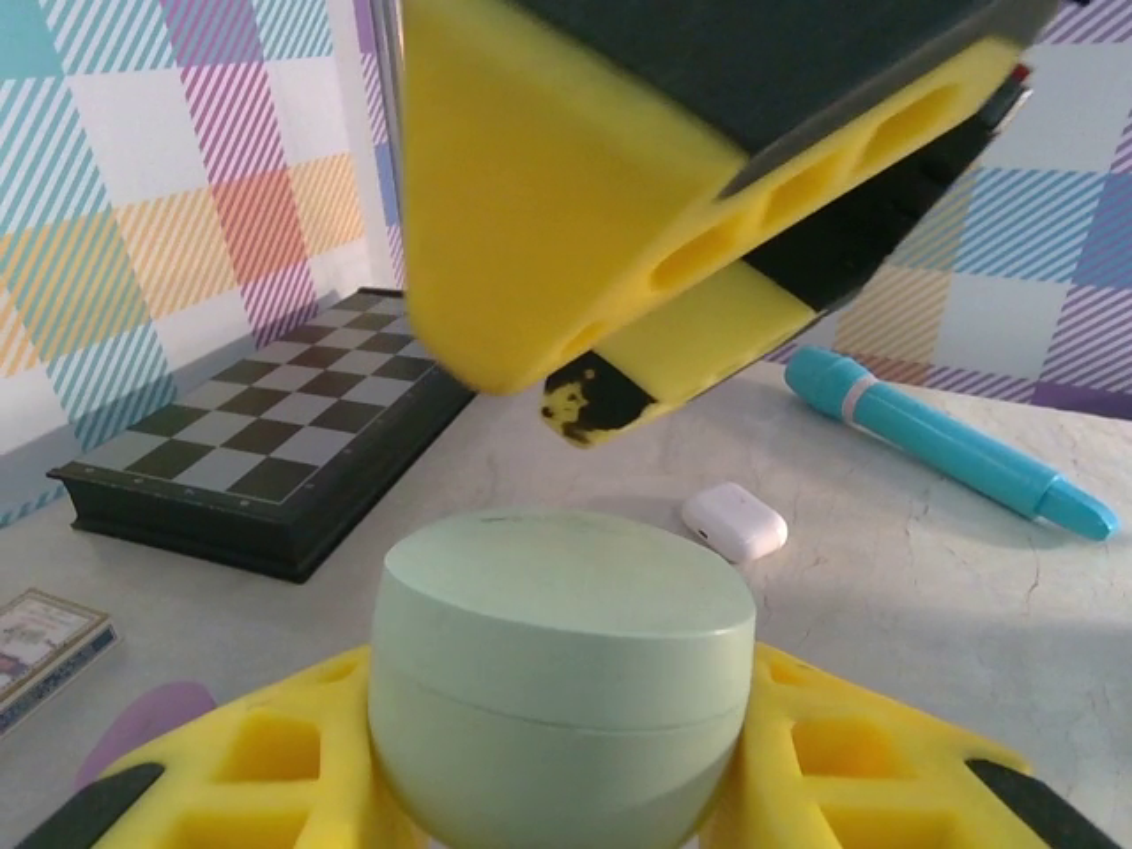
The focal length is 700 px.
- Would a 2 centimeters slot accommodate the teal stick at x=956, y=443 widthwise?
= no
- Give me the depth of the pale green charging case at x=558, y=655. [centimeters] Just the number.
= 5.5
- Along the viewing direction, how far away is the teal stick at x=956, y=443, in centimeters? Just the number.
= 45.2
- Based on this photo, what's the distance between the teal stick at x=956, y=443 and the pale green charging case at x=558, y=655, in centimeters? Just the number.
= 47.6
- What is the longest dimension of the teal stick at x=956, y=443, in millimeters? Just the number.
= 237
